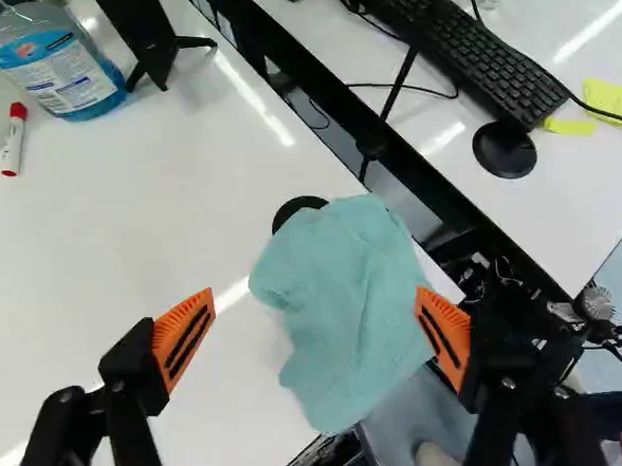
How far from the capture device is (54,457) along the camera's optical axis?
0.078 meters

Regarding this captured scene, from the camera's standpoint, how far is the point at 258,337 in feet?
0.945

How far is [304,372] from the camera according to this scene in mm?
266

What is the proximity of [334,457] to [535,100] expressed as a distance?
3.436 feet

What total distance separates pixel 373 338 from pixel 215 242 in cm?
22.0

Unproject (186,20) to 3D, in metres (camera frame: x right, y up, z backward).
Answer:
(-0.209, 0.357, -0.427)

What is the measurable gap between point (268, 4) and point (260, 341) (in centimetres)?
53.1

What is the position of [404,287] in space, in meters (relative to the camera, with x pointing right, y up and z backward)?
(0.106, -0.063, -0.283)

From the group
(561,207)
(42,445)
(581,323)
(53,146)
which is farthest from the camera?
(581,323)

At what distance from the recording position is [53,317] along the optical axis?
29.4 centimetres

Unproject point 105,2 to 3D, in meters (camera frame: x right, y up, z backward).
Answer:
(-0.197, 0.221, -0.238)

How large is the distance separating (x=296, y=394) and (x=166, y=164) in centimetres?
33.6

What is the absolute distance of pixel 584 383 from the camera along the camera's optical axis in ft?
3.002

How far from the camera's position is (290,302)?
0.275 m

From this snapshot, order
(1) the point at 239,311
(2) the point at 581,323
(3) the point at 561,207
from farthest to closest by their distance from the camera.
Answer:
(2) the point at 581,323, (3) the point at 561,207, (1) the point at 239,311

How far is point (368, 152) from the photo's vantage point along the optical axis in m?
0.373

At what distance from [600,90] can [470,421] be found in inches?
43.45

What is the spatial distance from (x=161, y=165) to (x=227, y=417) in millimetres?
325

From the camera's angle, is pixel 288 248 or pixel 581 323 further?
pixel 581 323

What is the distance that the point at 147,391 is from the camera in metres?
0.109

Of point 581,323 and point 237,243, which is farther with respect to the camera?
point 581,323

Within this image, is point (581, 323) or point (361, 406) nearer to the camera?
point (361, 406)

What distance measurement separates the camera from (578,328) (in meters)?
0.646
